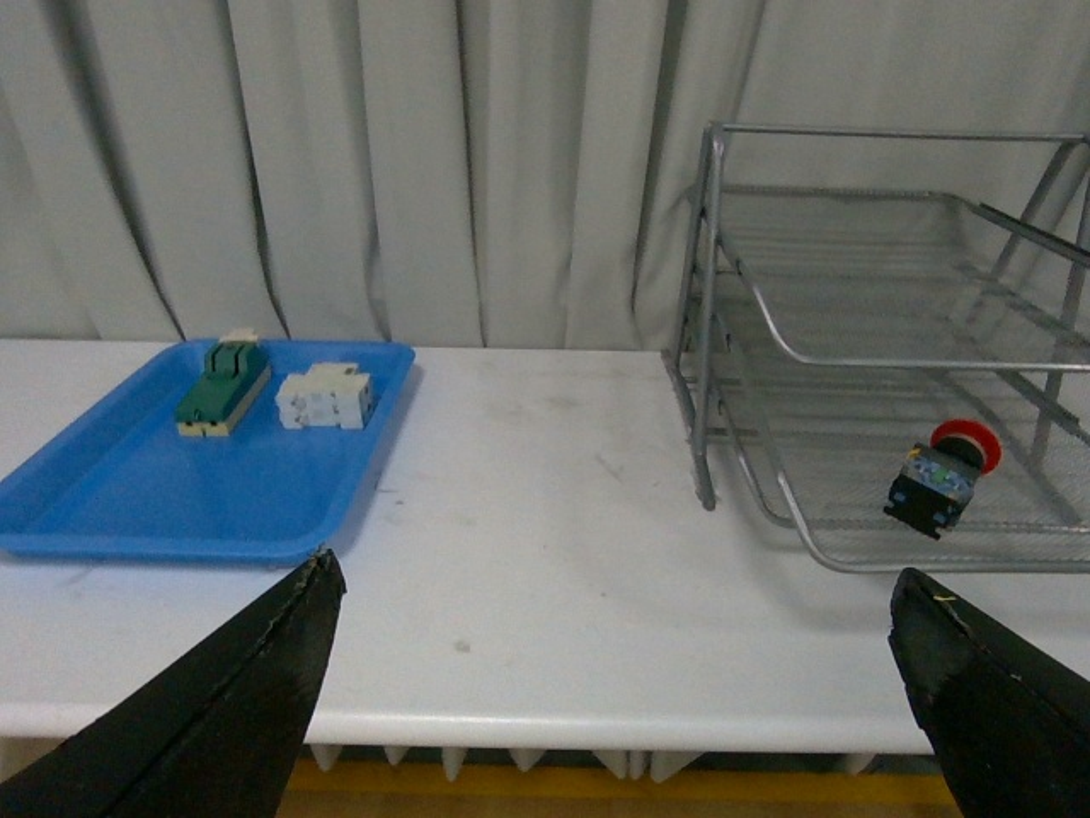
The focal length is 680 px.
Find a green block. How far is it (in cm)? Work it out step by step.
Position in the image: (217, 389)
Endpoints: (200, 375), (249, 406)
Apparent span = √((249 − 200)² + (406 − 375)²) = 58 px
True span ≈ 5.7 cm
Distance from the camera = focal length × true span / apparent span = 680 × 5.7 / 58 = 66.8 cm
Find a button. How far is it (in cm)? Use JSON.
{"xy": [939, 476], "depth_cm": 37.4}
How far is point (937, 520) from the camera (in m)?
0.369
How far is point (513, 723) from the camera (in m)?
0.371
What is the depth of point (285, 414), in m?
0.622
